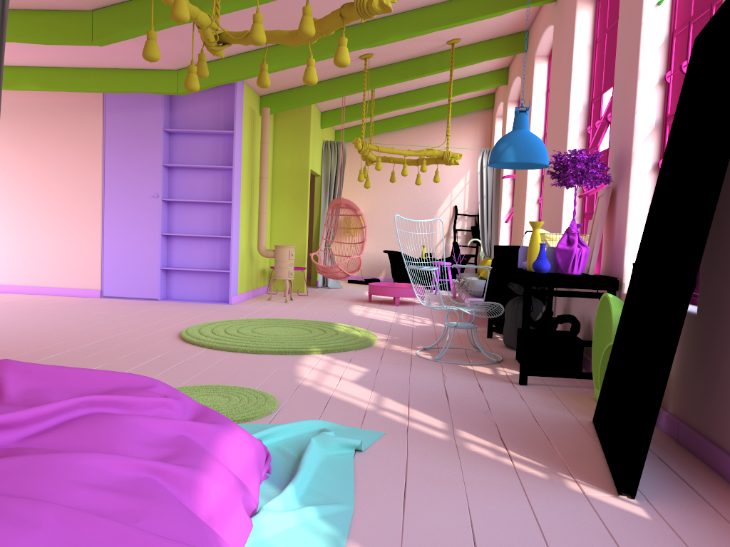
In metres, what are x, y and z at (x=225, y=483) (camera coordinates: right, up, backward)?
(-0.46, -0.66, -2.07)

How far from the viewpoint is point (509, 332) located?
19.9ft

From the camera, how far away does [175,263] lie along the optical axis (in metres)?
8.90

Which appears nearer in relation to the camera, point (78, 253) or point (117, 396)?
point (117, 396)

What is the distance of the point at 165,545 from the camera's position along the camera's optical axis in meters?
1.58

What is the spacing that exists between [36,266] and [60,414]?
7.68 metres

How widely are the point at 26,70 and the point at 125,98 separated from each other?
1193 mm

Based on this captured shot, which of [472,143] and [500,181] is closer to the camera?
[500,181]

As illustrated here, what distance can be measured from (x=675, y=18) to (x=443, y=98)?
7.27 metres

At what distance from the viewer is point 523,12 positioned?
838cm

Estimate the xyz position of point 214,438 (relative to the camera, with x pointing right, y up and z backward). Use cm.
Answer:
(-57, -59, -238)

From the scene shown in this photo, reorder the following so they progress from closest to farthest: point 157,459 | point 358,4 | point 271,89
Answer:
point 157,459 < point 358,4 < point 271,89

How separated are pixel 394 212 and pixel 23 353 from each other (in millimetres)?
9679

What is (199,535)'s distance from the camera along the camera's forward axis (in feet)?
5.68

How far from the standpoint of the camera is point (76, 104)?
28.3ft

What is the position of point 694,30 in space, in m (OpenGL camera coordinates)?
(2.10, 1.59, -4.02)

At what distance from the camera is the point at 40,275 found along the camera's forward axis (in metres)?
8.83

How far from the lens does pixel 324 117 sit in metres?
11.6

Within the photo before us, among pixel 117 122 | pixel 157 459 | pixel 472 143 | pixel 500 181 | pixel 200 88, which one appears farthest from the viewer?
pixel 472 143

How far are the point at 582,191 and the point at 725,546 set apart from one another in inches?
187

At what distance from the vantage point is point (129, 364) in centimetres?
471

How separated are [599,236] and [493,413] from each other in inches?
70.6

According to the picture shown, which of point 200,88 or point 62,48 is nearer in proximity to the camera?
point 62,48
